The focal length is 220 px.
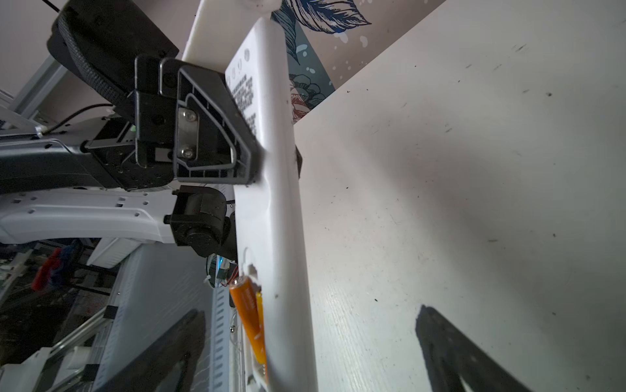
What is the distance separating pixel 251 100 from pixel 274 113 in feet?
0.047

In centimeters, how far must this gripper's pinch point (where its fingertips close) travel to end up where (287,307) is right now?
1.0

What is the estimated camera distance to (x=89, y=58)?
0.153 m

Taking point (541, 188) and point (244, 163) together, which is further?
point (541, 188)

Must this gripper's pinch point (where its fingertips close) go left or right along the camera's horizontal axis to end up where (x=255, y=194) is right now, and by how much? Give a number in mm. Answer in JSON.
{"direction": "left", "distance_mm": 26}

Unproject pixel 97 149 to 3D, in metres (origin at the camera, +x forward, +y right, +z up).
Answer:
(0.209, -0.204, 0.038)

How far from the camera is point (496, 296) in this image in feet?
0.686

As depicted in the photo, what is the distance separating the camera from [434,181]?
294mm

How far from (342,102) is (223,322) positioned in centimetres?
46.5

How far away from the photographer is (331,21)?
502 millimetres

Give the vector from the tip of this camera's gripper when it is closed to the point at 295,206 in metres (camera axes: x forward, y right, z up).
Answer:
(0.005, -0.006, 0.044)

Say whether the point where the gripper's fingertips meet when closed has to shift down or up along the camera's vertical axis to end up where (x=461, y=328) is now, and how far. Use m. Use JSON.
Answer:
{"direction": "down", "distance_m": 0.072}

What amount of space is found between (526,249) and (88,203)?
504mm

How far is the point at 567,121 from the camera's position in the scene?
24.6 centimetres

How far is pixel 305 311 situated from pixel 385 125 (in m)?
0.359

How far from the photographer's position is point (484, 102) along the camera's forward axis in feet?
1.014

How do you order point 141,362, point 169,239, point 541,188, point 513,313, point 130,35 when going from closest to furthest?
point 141,362 → point 130,35 → point 513,313 → point 541,188 → point 169,239

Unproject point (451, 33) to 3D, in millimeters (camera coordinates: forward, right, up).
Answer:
(411, 262, 279)

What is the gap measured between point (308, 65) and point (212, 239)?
44.7 centimetres

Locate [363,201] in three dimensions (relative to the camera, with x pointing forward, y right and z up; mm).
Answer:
(339, 80, -13)

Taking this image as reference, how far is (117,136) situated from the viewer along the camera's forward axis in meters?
0.225

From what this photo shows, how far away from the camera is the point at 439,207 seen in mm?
275

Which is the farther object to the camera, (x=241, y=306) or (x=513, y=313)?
(x=513, y=313)

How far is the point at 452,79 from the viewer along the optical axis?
35.9 cm

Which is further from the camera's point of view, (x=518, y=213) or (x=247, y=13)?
(x=518, y=213)

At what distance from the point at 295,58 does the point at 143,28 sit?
41.2 centimetres

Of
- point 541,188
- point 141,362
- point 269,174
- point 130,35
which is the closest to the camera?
point 141,362
